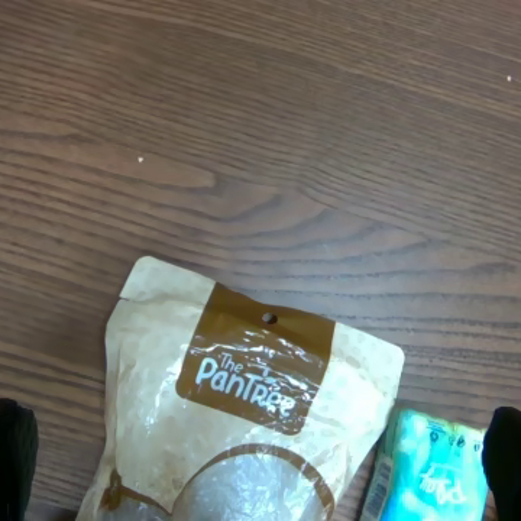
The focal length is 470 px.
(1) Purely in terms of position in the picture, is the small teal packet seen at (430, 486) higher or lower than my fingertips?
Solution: Lower.
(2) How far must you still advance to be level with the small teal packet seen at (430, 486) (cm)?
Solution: 9 cm.
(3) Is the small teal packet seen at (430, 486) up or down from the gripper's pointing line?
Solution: Down.
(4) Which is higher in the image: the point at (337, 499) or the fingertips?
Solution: The fingertips.
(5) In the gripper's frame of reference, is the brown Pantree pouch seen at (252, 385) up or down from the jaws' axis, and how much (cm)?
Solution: Down 8 cm.
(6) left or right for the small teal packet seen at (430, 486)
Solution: Right.
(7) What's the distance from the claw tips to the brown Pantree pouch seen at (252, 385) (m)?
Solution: 0.14 m.
